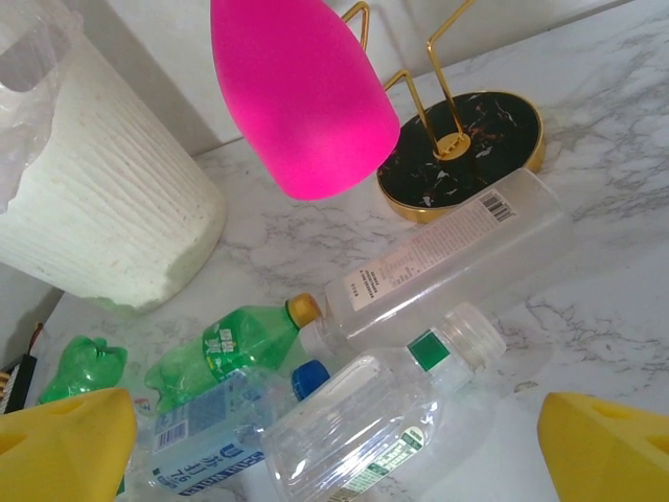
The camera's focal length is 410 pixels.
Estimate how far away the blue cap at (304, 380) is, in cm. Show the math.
True span ≈ 2.8 cm
Edge pixels: (293, 389), (324, 366)
Span in the image = √((324 − 293)² + (389 − 366)²) = 39 px
Distance from the camera = focal length × true span / span in the image = 410 × 2.8 / 39 = 29.4 cm
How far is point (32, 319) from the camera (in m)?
0.69
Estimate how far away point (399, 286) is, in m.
0.28
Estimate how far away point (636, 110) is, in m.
0.33
